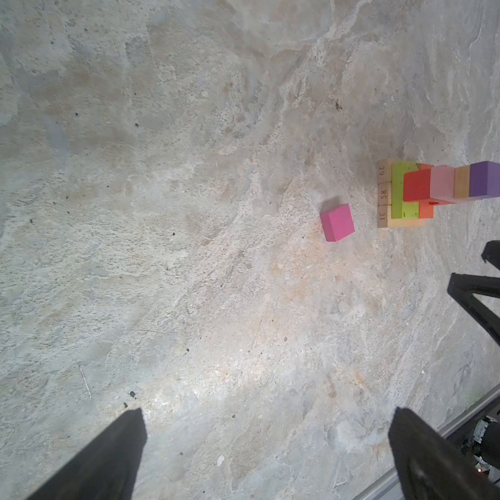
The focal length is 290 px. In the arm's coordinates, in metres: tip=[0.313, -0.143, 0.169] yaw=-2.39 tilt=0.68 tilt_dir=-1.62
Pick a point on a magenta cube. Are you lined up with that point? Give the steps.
Magenta cube: at (338, 224)
Where the gripper would land if it went straight down: (164, 323)
Gap right in the picture ≈ 0.170 m
Gap up in the picture ≈ 0.081 m
Picture right, in the arm's axes = (cos(yaw), sin(yaw)) = (cos(-2.39), sin(-2.39)) = (-0.731, -0.683)
Picture up, in the arm's axes = (-sin(yaw), cos(yaw)) = (0.683, -0.731)
Move = gap right × picture right + gap up × picture up = 0.170 × (-0.731, -0.683) + 0.081 × (0.683, -0.731) = (-0.069, -0.175) m
Goal = tip + move = (0.313, -0.143) + (-0.069, -0.175) = (0.244, -0.318) m
Distance to move = √((-0.069)² + (-0.175)²) = 0.188 m
Lined up (within 0.02 m)? 0.188 ≥ 0.02, so no
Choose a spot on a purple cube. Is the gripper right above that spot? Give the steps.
Purple cube: at (485, 172)
Where the gripper would land if it went straight down: (164, 323)
Gap right in the picture ≈ 0.270 m
Gap up in the picture ≈ 0.125 m
Picture right, in the arm's axes = (cos(yaw), sin(yaw)) = (cos(-2.39), sin(-2.39)) = (-0.731, -0.683)
Picture up, in the arm's axes = (-sin(yaw), cos(yaw)) = (0.683, -0.731)
Move = gap right × picture right + gap up × picture up = 0.270 × (-0.731, -0.683) + 0.125 × (0.683, -0.731) = (-0.112, -0.276) m
Goal = tip + move = (0.313, -0.143) + (-0.112, -0.276) = (0.201, -0.419) m
Distance to move = √((-0.112)² + (-0.276)²) = 0.298 m
Lined up (within 0.02 m)? 0.298 ≥ 0.02, so no
